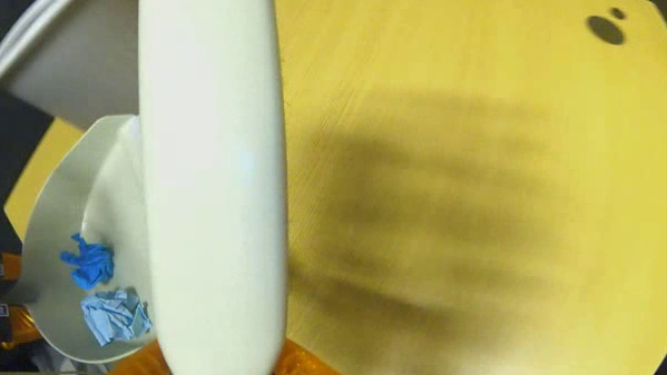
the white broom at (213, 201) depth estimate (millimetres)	80
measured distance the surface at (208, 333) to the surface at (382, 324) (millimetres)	130
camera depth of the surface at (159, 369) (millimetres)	86
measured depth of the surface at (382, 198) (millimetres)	221
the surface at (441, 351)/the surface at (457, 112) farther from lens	surface at (457, 112)
